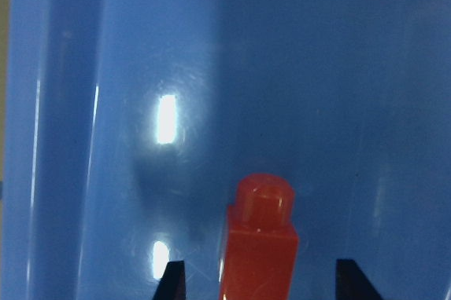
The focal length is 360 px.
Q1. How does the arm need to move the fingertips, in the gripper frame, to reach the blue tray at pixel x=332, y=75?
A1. 38 millimetres right, 90 millimetres up and 32 millimetres forward to get there.

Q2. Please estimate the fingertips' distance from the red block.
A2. I'd put it at 9 millimetres.

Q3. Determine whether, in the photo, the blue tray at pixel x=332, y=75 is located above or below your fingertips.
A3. In the photo, the blue tray at pixel x=332, y=75 is above the fingertips.

